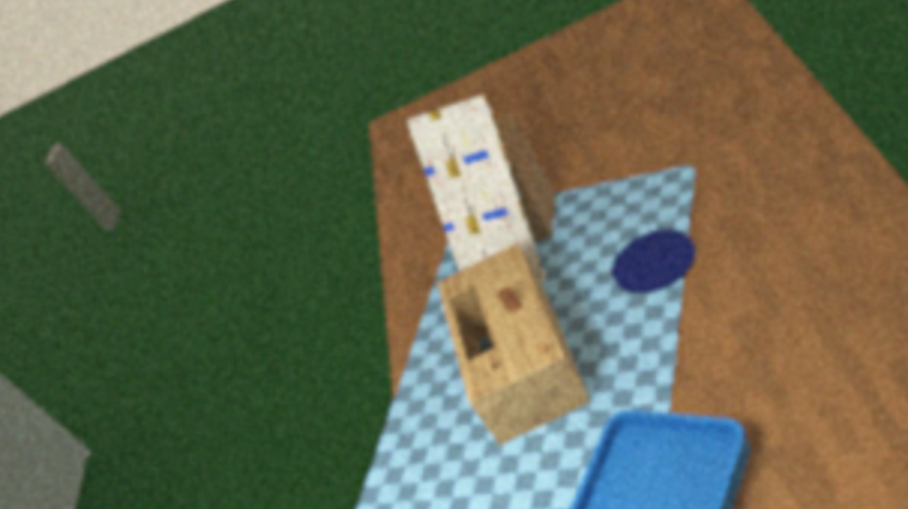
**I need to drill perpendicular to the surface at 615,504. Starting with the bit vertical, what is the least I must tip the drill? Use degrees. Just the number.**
0

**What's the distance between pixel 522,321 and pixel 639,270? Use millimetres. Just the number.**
157

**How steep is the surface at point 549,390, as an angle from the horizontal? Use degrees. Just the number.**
90

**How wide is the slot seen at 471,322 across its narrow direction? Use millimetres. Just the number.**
30

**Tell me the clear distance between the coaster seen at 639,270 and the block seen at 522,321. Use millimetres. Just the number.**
73

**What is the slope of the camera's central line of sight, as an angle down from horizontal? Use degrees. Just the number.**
34

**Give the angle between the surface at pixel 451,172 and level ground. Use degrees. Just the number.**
62

